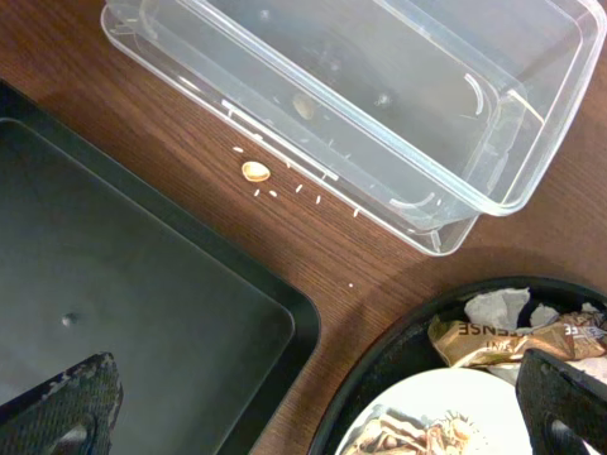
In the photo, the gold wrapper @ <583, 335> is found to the right of the gripper.
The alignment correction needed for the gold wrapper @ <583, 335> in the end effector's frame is 18.2 cm right and 12.0 cm down.
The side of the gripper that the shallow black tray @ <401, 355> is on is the right.
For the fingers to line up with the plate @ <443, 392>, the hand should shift 8.4 cm right.
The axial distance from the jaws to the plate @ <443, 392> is 13.6 cm.
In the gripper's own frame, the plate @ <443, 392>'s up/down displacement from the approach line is 15.6 cm down.
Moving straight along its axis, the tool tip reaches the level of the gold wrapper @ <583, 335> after 15.2 cm.
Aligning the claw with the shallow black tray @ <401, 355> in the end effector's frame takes 5.8 cm right and 14.2 cm down.
